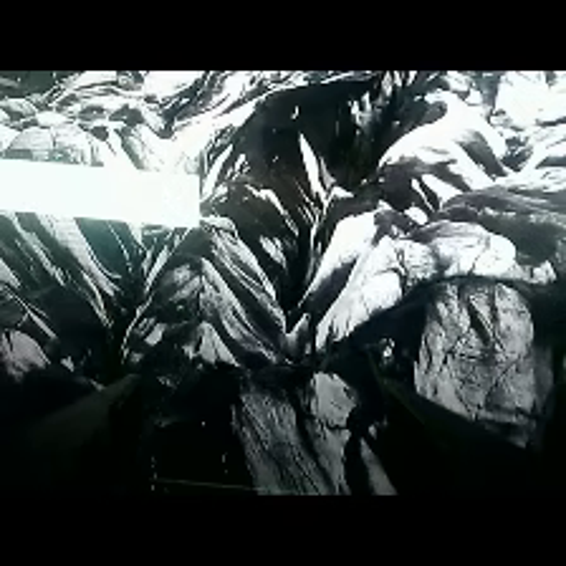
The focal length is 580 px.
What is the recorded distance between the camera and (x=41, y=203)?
1.007ft

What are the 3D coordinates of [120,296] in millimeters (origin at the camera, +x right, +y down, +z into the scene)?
(-70, -10, 321)

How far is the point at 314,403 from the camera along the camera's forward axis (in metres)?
0.327

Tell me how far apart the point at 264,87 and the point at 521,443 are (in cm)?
23.2

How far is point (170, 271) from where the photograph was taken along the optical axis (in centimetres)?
31.1

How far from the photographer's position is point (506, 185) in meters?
0.271

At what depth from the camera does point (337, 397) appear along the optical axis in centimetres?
32.4

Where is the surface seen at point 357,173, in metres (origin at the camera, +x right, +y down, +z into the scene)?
(0.053, -0.068, 0.278)

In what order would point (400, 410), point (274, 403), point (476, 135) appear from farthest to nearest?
point (274, 403) > point (476, 135) > point (400, 410)

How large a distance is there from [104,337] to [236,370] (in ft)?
0.255

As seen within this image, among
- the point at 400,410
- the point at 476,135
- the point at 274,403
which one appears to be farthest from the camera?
the point at 274,403

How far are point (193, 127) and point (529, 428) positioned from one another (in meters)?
0.237

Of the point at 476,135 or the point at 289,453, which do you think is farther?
the point at 289,453

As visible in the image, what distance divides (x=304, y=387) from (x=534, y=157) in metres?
0.161

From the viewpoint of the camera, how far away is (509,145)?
26.4 centimetres

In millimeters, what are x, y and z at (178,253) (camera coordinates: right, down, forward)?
(-36, -32, 307)

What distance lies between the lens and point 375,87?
0.865 feet

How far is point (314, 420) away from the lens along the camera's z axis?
331mm

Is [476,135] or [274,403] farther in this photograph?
[274,403]

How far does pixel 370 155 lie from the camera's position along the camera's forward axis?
0.902 ft

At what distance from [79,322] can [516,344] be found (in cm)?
23.6

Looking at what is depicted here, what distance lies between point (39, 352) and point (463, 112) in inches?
10.22
